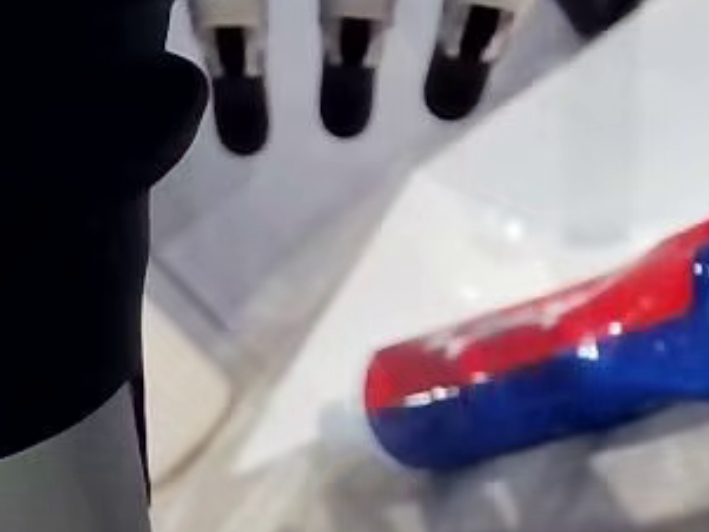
The spot at (71, 448) and the spot at (627, 121): which is further from the camera?
The spot at (627, 121).
Quick one: depth of the spot at (660, 391)?
6 in.
Okay, the spot at (535, 486) versus the spot at (484, 60): which one's closer to the camera?
The spot at (484, 60).
For this image, determine the depth of the spot at (575, 399).
7 in.
Where along the depth axis is the spot at (561, 509), counting from the camera?
6 in.
So how far is the spot at (575, 399) from the spot at (535, 486)?
1 in.
